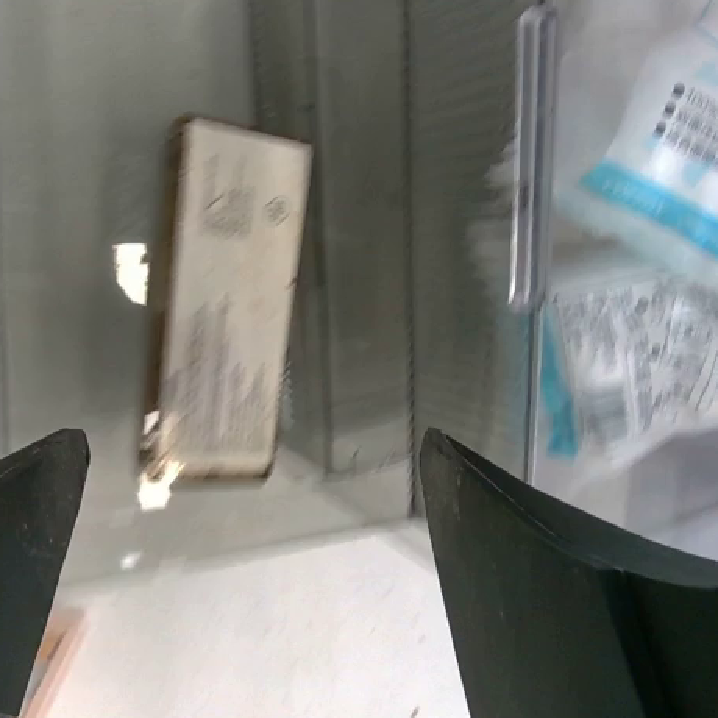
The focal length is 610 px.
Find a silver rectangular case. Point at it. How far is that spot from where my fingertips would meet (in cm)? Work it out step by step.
Where the fingertips would meet: pixel (252, 444), depth: about 14.9 cm
Silver rectangular case: pixel (223, 344), depth: about 23.2 cm
Ahead = object depth - fingertip depth = 23.2 - 14.9 = 8.3 cm
Right of the fingertips: about -1.4 cm
Down from the fingertips: about -2.9 cm
Distance = sqrt(ahead^2 + right^2 + down^2) = sqrt(8.3^2 + (-1.4)^2 + (-2.9)^2) = 8.9 cm
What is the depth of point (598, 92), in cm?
18.4
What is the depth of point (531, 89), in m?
0.171
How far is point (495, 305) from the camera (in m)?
0.194
